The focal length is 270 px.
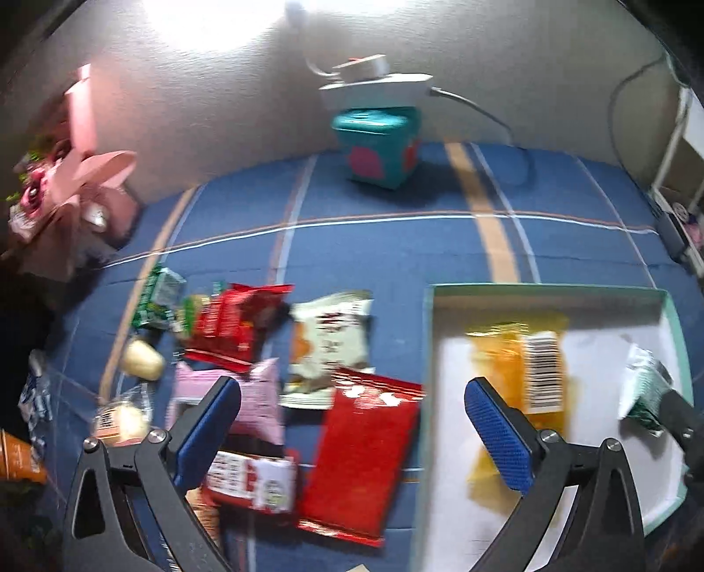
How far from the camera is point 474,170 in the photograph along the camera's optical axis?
286 mm

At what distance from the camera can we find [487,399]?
88 mm

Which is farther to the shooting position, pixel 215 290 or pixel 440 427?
pixel 215 290

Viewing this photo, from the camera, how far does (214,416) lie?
0.273ft

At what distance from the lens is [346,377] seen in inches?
7.05

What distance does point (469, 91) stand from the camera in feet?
0.829

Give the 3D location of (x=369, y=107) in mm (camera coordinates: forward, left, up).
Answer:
(230, -20, 205)

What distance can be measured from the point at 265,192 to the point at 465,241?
0.841 ft

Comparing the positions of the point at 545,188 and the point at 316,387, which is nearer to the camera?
the point at 316,387

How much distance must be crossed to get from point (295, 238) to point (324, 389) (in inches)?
6.26

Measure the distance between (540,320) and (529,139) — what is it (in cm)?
31.5

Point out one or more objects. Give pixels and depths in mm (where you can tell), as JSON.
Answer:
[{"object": "teal cube box", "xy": [379, 145], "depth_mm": 239}, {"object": "green-and-silver packet", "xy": [645, 387]}, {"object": "orange packet", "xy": [528, 379], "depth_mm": 123}, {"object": "large red packet", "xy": [361, 453], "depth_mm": 153}]

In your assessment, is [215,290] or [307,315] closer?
[307,315]

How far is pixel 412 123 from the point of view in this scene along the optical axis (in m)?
0.231

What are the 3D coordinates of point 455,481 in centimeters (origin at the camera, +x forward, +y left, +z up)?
(14.2, -7.0, -12.0)

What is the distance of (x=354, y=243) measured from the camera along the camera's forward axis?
10.01 inches

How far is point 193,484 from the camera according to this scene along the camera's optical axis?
0.194 ft

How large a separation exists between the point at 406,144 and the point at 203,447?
0.296 m
